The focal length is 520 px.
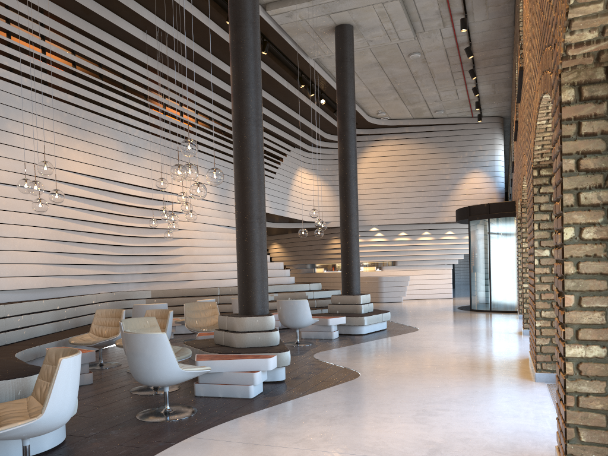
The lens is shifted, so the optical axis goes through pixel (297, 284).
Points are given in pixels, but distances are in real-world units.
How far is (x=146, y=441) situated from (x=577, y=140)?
11.2 feet

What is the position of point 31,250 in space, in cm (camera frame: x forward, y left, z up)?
(750, 382, 48)

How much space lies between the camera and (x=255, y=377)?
16.8 ft

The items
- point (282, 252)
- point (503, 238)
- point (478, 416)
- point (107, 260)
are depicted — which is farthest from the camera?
point (282, 252)

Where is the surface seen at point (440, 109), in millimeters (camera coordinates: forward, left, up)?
(16473, -4479, 5510)

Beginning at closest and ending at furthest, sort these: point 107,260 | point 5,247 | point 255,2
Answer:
point 255,2 → point 5,247 → point 107,260

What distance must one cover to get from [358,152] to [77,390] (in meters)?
16.0

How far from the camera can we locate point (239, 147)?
6230mm

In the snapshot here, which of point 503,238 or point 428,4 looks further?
point 503,238

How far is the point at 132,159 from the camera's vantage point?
374 inches

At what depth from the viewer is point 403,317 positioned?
12758 millimetres

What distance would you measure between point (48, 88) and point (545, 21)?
22.9 ft

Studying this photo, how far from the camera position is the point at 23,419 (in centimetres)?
331

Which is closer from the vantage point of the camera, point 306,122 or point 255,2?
point 255,2

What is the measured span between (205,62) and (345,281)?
213 inches

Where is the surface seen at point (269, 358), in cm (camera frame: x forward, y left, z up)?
(523, 28, -74)

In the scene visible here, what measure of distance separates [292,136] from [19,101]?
994cm

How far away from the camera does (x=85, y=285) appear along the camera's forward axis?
9775 mm

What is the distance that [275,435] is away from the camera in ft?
12.9

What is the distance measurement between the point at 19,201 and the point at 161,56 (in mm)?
4409

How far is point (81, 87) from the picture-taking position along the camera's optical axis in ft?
28.1

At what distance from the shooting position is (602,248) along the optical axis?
105 inches

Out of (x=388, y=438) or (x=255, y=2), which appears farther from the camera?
(x=255, y=2)
